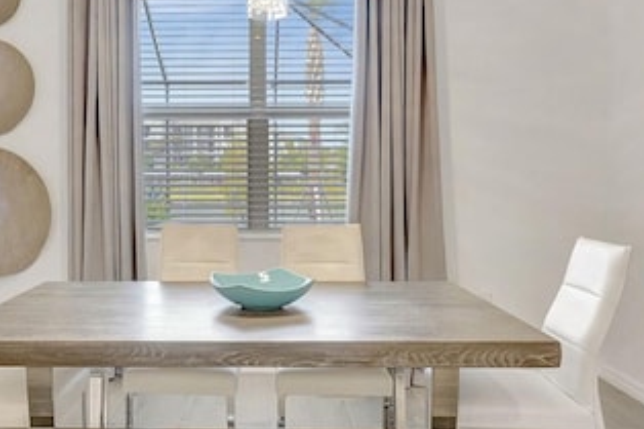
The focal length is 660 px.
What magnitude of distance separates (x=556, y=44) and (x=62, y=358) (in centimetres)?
326

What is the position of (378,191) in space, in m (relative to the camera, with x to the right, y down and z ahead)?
(0.29, -0.12, 3.62)

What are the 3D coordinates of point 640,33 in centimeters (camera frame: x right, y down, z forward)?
(159, -91, 354)

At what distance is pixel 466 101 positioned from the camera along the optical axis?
3827 millimetres

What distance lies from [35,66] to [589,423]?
10.6 feet

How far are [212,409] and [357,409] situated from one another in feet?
2.28

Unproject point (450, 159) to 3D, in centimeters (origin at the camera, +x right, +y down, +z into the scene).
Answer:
(71, -31, 383)

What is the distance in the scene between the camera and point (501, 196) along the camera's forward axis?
3869 millimetres

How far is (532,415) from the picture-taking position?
200 centimetres

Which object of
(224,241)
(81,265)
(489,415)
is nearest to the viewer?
(489,415)

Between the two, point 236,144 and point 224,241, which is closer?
point 224,241

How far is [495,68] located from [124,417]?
2.71 metres

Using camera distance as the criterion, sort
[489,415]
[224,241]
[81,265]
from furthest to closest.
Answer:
[81,265], [224,241], [489,415]

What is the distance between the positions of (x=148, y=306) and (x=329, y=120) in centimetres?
207

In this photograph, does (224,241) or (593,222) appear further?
(593,222)

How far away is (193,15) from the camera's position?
3.71m

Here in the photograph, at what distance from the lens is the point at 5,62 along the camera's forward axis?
3.53 m

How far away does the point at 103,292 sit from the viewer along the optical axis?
7.42 feet

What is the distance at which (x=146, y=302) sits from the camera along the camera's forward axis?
6.83 feet

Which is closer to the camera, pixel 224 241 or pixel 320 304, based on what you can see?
pixel 320 304

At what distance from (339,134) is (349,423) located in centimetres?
165

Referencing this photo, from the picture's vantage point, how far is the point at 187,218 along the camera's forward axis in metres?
3.81

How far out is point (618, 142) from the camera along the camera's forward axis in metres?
3.76
